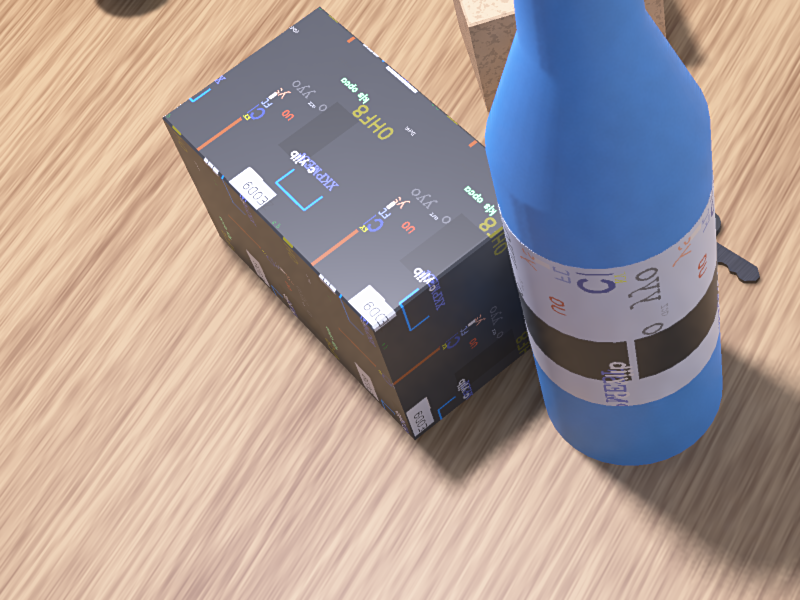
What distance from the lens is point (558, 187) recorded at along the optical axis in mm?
404

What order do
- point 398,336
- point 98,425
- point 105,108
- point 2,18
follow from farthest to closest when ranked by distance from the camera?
point 2,18 > point 105,108 > point 98,425 > point 398,336

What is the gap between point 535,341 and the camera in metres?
0.486

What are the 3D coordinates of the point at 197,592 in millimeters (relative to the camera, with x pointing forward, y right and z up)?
(525, -67, -97)

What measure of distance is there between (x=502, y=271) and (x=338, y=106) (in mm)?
81

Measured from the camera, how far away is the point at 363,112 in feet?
1.738

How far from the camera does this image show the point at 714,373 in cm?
50.3

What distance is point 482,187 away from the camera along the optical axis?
19.79 inches

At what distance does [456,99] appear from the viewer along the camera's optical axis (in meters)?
0.621

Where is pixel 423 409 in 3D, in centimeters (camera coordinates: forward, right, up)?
(53.0, 0.8, -3.7)

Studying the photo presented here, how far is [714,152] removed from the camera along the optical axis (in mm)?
583

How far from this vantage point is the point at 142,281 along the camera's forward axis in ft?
1.972

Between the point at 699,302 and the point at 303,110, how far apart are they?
0.511 feet

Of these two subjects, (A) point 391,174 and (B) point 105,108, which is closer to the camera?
(A) point 391,174

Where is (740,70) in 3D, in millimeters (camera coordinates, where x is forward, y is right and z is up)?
(602, 129, 87)

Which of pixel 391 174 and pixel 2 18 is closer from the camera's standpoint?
pixel 391 174

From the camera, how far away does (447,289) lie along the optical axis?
0.494 metres

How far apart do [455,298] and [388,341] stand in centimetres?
2.7

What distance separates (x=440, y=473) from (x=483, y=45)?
0.529 feet

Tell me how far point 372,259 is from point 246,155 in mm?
65

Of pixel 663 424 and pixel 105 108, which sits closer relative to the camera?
pixel 663 424

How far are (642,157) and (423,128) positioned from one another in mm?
135

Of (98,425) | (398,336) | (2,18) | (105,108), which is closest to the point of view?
(398,336)
